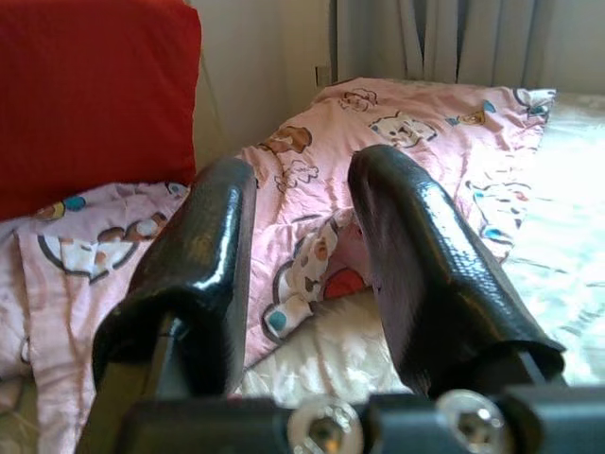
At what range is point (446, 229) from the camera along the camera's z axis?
6.4cm

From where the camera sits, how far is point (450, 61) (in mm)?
1303

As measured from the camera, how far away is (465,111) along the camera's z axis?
106.9 cm

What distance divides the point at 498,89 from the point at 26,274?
1.209m

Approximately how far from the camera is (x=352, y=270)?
0.583 metres

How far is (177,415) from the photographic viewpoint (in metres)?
0.053

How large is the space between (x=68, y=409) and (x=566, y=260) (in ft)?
2.446

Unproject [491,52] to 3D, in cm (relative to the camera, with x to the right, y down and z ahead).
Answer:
(61.6, -56.6, 123.0)

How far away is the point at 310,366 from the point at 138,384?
46.2cm

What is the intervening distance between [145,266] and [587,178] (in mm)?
966

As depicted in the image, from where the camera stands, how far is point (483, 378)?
70 mm

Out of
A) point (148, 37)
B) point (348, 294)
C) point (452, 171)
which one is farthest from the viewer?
point (452, 171)

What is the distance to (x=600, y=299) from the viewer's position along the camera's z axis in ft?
1.791

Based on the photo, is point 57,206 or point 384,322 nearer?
point 384,322

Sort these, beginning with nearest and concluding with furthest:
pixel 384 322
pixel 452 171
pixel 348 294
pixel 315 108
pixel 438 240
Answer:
pixel 438 240 < pixel 384 322 < pixel 348 294 < pixel 452 171 < pixel 315 108

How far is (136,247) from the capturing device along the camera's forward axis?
0.638m

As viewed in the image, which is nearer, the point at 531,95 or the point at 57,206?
the point at 57,206

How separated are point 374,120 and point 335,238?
0.653 m

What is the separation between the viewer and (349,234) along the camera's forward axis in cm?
55.2

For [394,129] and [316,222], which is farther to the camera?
[394,129]

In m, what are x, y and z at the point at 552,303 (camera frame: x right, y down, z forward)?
(0.362, 0.112, 0.547)

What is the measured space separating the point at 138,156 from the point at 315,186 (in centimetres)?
39.7

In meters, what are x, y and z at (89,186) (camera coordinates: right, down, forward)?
(-0.445, -0.081, 0.789)
